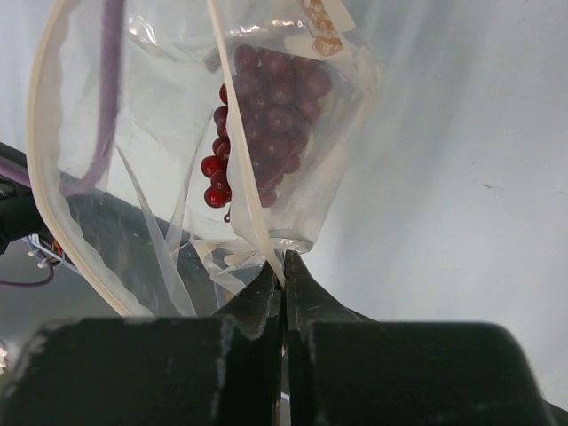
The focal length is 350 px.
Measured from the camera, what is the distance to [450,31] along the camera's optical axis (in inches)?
9.72

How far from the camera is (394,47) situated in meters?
0.266

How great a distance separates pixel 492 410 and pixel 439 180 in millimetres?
278

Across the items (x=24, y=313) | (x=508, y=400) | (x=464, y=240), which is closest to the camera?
(x=508, y=400)

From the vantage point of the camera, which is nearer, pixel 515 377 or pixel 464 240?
pixel 515 377

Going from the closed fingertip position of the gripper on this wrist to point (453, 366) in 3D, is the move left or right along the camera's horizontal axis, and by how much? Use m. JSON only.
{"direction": "right", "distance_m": 0.017}

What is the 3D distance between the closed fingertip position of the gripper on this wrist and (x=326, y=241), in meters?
0.201

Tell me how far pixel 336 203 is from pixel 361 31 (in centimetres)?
14.6

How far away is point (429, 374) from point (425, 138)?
275mm

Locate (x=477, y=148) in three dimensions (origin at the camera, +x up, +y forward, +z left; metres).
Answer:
(0.047, 0.262, -0.148)

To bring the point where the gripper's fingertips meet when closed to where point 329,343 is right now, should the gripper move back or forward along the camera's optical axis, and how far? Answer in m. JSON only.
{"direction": "back", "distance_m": 0.117}

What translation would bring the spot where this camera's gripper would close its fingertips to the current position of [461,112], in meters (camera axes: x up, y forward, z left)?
(0.091, 0.110, -0.136)

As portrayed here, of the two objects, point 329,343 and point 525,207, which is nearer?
point 329,343

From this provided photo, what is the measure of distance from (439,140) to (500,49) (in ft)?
0.235

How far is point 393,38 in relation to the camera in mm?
264

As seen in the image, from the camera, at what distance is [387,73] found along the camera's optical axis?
0.897ft

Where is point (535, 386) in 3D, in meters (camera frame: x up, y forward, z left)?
(-0.016, 0.030, -0.022)

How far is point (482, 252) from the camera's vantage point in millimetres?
284

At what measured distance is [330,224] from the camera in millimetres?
338

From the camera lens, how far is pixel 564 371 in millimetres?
284

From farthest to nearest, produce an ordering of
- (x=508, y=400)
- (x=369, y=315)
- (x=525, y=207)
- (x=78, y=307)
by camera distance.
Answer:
(x=78, y=307) > (x=369, y=315) > (x=525, y=207) > (x=508, y=400)

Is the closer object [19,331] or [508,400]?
[508,400]

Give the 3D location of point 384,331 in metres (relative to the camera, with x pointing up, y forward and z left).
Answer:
(-0.012, 0.033, -0.010)

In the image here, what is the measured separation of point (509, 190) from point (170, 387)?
0.296m

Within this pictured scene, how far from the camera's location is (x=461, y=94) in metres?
0.256

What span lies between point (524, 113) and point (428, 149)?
6.9 centimetres

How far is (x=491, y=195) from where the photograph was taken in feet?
0.879
